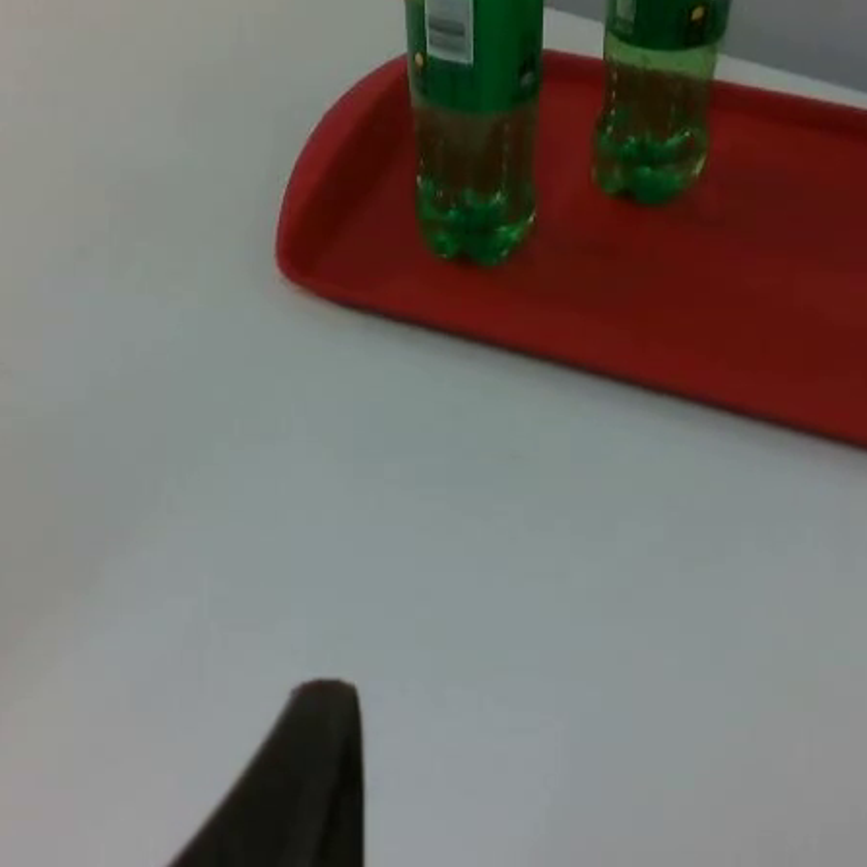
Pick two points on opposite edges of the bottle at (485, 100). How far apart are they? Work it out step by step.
Physical span ≈ 5.9 cm
Opposite edges: (412, 100), (536, 100)
Span in the image = 536 - 412 = 124 px
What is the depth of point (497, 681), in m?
0.455
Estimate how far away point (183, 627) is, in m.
0.478
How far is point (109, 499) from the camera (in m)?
0.525
